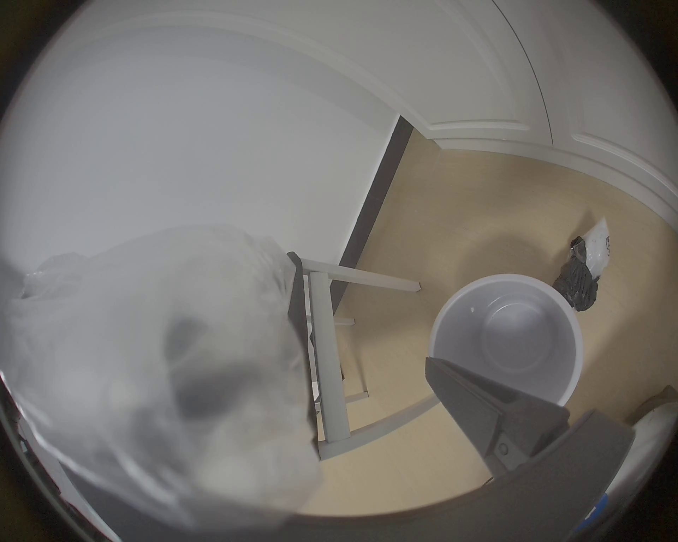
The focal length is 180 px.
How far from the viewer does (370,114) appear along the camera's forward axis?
0.575 metres

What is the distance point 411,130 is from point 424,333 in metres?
0.844

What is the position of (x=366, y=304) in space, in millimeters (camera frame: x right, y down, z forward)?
(120, 144, 786)

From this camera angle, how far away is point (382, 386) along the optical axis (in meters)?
0.620

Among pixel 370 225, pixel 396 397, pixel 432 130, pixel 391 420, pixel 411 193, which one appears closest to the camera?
pixel 391 420

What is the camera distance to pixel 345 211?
0.740 meters

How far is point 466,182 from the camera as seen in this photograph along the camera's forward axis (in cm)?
46.2

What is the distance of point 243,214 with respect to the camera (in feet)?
1.913

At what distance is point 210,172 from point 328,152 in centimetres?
41.5

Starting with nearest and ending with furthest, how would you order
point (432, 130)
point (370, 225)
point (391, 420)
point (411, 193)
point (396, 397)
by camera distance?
point (391, 420) → point (432, 130) → point (396, 397) → point (411, 193) → point (370, 225)

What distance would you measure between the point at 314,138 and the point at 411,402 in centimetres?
96.7

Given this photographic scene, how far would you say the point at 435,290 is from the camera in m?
0.524

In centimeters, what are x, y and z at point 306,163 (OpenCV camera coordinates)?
(-11.7, -38.6, 59.0)

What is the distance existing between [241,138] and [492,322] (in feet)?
2.933

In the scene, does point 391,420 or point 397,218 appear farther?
point 397,218

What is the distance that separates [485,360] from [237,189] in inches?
34.31

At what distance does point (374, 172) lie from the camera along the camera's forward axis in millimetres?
705

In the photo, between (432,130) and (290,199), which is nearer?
(432,130)

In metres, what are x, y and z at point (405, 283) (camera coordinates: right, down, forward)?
(0.200, 0.036, 0.531)

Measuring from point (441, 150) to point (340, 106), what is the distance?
406mm

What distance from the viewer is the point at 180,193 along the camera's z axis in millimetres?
455

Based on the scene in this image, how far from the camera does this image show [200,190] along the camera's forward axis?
48.2cm

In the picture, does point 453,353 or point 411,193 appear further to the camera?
point 411,193
